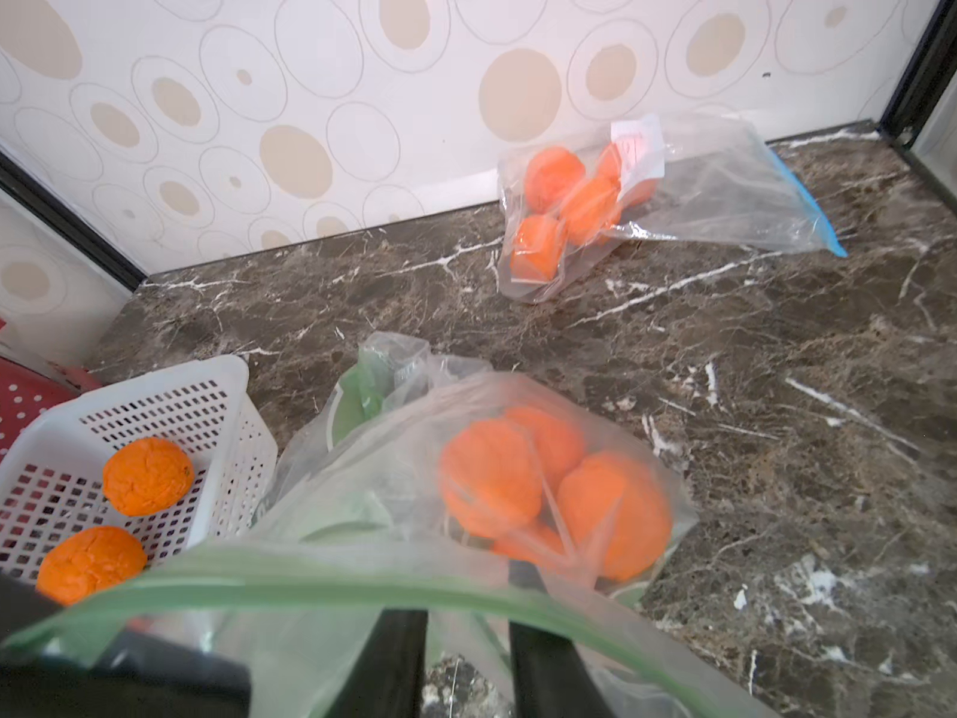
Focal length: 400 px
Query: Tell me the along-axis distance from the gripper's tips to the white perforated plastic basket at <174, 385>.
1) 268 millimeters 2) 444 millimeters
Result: 1)
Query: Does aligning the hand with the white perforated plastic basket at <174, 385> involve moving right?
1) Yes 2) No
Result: 2)
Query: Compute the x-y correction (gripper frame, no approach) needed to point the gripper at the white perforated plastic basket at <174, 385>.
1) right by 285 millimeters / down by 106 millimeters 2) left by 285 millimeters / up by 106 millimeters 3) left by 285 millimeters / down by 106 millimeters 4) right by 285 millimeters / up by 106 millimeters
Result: 3)
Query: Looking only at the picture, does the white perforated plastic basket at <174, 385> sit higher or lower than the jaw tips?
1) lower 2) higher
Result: 2)
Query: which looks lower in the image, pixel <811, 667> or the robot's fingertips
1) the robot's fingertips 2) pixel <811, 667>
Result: 2)
